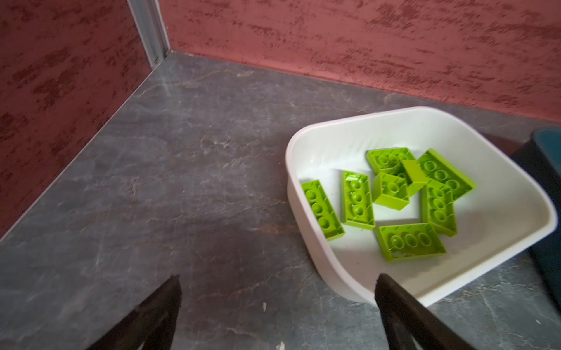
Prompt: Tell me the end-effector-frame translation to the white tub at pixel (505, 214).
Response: 0.247 m to the right, then 0.044 m down, then 0.107 m forward

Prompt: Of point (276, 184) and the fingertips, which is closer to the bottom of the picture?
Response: the fingertips

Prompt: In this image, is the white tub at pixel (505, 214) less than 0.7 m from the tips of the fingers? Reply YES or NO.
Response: YES

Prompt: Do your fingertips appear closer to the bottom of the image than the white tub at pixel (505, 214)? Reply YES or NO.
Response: YES

